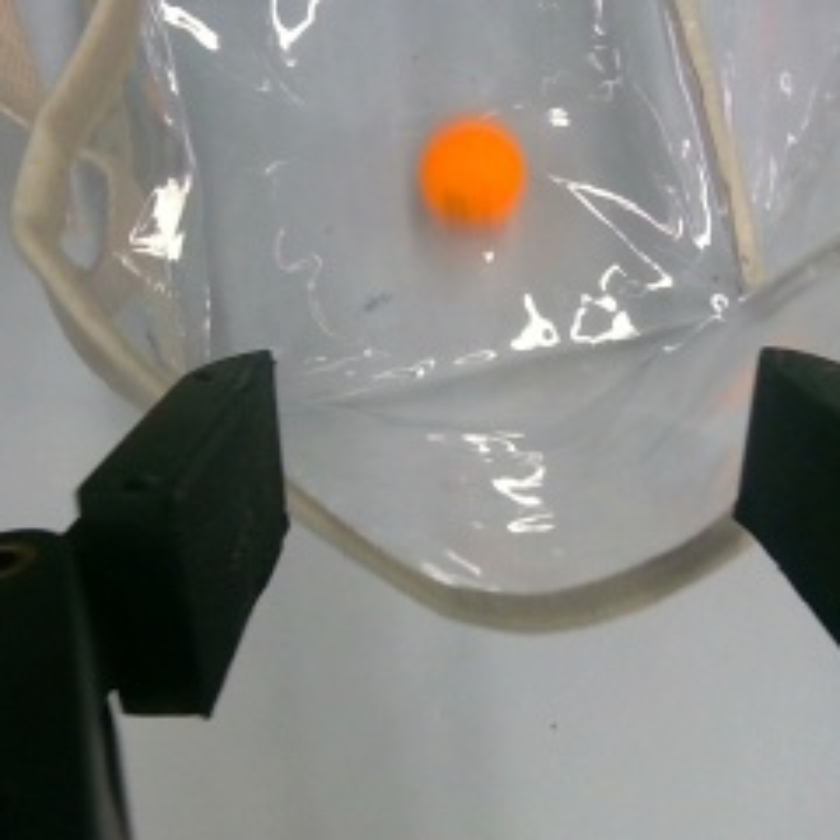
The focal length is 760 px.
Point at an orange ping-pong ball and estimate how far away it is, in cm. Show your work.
Location: (474, 169)
Endpoints: (474, 117), (474, 225)
Size in the image = 225 - 117 = 108 px
Physical size ≈ 4.5 cm
Depth = focal length × physical size / size in the image = 760 × 4.5 / 108 = 31.7 cm
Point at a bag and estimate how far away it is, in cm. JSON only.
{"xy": [778, 155], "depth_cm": 31.5}
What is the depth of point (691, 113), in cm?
31.7
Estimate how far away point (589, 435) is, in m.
0.32
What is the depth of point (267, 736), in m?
0.32
